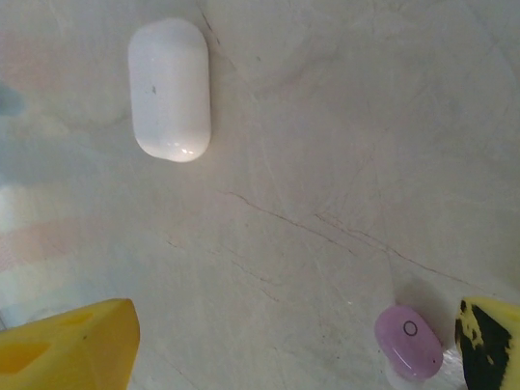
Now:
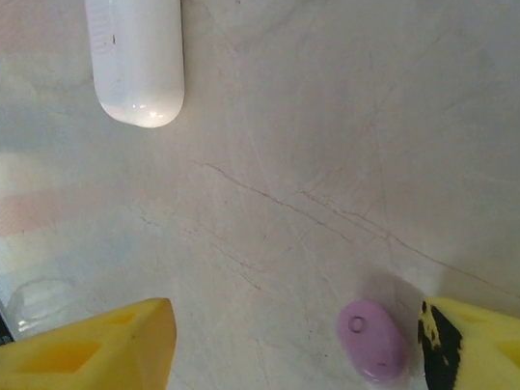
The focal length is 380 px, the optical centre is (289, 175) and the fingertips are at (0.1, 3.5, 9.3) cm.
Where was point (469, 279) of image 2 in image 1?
[454, 282]
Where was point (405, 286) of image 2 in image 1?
[403, 291]
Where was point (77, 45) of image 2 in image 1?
[111, 90]
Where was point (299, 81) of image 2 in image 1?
[310, 123]
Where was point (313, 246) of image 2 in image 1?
[324, 261]
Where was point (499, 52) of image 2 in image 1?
[465, 103]
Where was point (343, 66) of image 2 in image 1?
[347, 111]
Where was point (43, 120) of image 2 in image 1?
[74, 154]
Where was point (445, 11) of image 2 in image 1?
[423, 71]
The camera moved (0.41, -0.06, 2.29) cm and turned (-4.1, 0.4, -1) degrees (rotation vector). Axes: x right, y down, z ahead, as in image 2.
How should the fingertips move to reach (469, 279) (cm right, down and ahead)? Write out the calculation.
Same point in image 1: (454, 282)
Lens distortion: small
Without the rotation = (454, 282) rotated by (4.1, -0.4, 1) degrees = (446, 256)
Shift in x = 446 − 469 = -23 px
Pixels from centre = 446 − 289 = 157 px
Depth = (focal length × move right − pixels from centre × move ahead) ÷ shift = (380 × 0.41 − 157 × 2.29) ÷ (-23) = (155.8 − 359.53) ÷ (-23) = -203.73 ÷ (-23) = 8.9 cm
Right of the camera = (x − centre x) × depth ÷ focal length = (469 − 289) × 8.9 ÷ 380 = 4.2 cm
Down from the camera = (y − centre y) × depth ÷ focal length = (279 − 175) × 8.9 ÷ 380 = 2.4 cm
From the fingertips = (right, down, depth) − fingertips = (4.2, 2.4, 8.9) − (0.1, 3.5, 9.3) = (4.1, -1.1, -0.4) cm
Between the fingers? maybe
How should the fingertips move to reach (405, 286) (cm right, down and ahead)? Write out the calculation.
Same point in image 1: (403, 291)
Lens distortion: small
Without the rotation = (403, 291) rotated by (4.1, -0.4, 1) degrees = (396, 264)
Shift in y = 264 − 286 = -22 px
Pixels from centre = 264 − 175 = 89 px
Depth = (focal length × move down − pixels from centre × move ahead) ÷ shift = (380 × (-0.06) − 89 × 2.29) ÷ (-22) = (-22.8 − 203.81) ÷ (-22) = -226.61 ÷ (-22) = 10.3 cm
Right of the camera = (x − centre x) × depth ÷ focal length = (405 − 289) × 10.3 ÷ 380 = 3.1 cm
Down from the camera = (y − centre y) × depth ÷ focal length = (286 − 175) × 10.3 ÷ 380 = 3.0 cm
From the fingertips = (right, down, depth) − fingertips = (3.1, 3.0, 10.3) − (0.1, 3.5, 9.3) = (3.0, -0.5, 1.0) cm
Between the fingers? maybe
